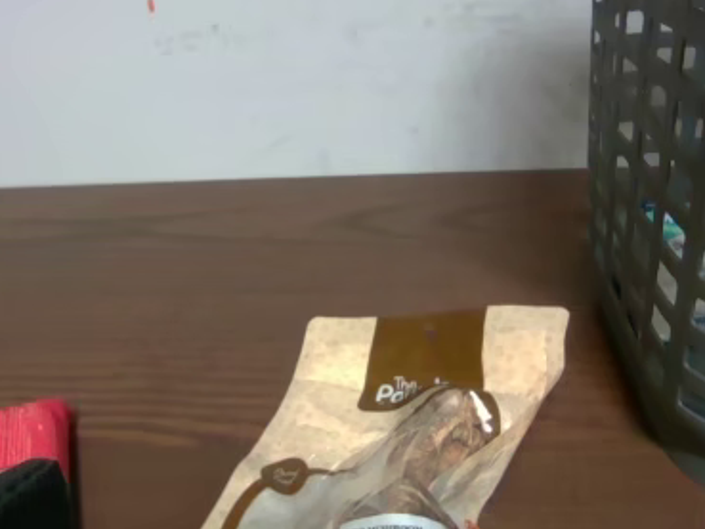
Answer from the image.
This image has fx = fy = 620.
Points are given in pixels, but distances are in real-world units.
| pixel [644, 428]–pixel [184, 146] distance | 19.1 inches |
| line length pixel [629, 258] to pixel [604, 331] | 3.6 inches |
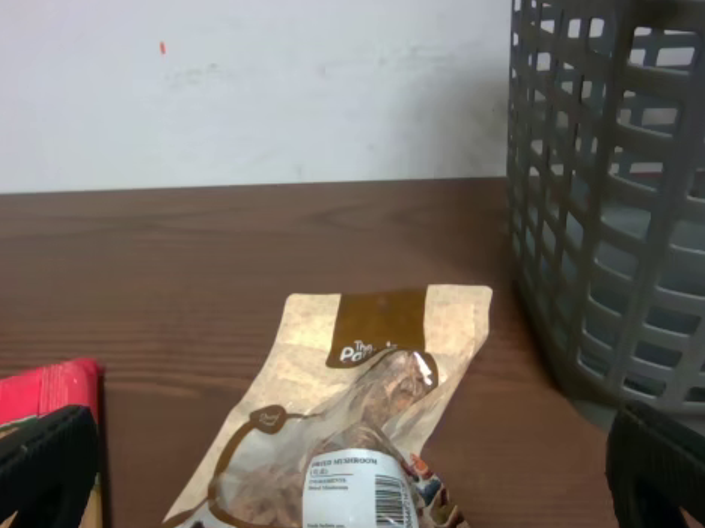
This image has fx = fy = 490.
| pixel [256, 352]–pixel [484, 54] distance | 16.2 inches |
| line length pixel [660, 71] to pixel [577, 331] | 5.6 inches |
